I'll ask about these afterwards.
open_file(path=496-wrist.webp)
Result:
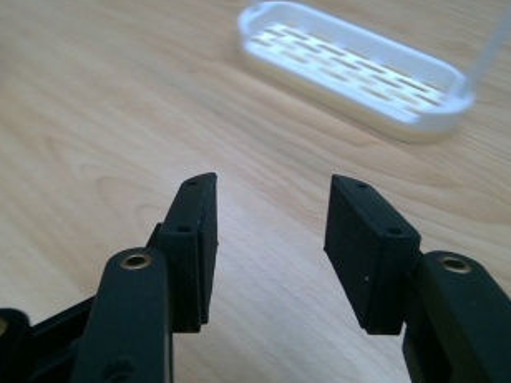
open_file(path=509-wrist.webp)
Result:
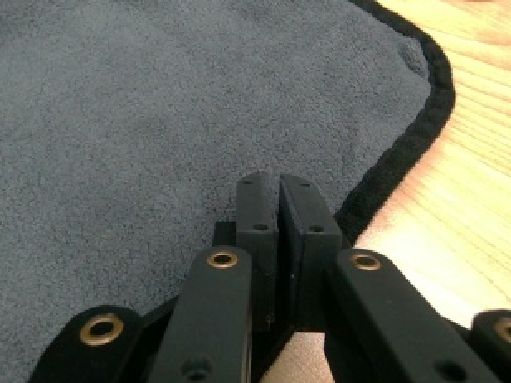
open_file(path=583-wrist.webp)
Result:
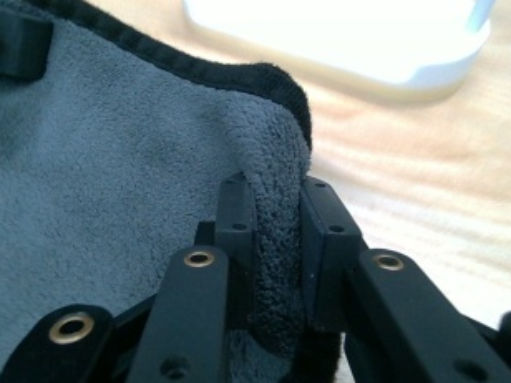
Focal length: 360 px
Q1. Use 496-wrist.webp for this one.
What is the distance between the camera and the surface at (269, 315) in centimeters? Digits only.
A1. 15.5

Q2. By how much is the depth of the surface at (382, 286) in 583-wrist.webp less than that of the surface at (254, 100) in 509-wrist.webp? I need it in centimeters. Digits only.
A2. 6.0

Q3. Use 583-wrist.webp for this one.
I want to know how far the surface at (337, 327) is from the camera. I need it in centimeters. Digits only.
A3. 8.2

